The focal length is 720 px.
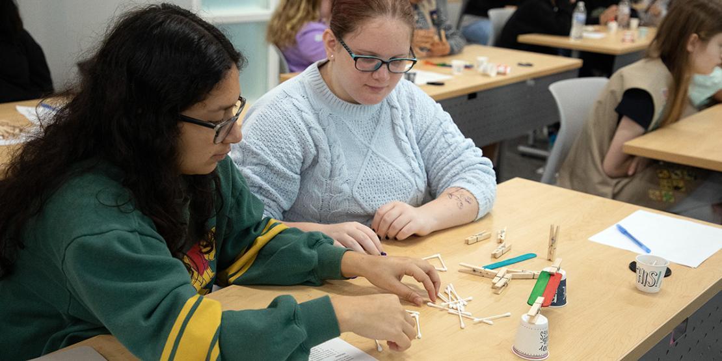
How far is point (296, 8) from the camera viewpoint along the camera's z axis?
12.0 feet

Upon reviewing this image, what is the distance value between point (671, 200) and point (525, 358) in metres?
1.85

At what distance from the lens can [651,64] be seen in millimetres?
2904

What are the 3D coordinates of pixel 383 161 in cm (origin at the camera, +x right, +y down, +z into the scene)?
(6, -5, 193)

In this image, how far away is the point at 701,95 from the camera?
3.52m

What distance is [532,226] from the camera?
6.18 ft

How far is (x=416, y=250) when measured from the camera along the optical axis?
173cm

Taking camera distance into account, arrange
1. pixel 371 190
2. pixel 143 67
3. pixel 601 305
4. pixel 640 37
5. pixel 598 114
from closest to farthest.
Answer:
pixel 143 67 < pixel 601 305 < pixel 371 190 < pixel 598 114 < pixel 640 37

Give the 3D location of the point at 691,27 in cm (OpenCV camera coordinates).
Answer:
(130, -60, 282)

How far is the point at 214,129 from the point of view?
3.98 ft

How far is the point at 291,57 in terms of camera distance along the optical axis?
3.75 meters

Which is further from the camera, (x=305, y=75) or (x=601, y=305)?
(x=305, y=75)

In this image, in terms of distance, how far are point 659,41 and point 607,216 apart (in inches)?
50.2

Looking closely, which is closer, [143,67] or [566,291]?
[143,67]

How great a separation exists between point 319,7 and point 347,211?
6.72ft

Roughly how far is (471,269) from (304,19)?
2365mm

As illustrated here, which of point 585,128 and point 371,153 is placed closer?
point 371,153

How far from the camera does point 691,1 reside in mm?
2857

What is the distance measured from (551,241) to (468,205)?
0.28 m

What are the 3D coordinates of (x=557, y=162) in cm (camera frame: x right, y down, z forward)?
(83, -7, 303)

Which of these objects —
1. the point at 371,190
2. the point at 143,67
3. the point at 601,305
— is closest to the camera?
the point at 143,67

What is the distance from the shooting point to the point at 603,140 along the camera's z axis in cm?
292

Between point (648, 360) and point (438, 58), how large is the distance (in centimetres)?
305
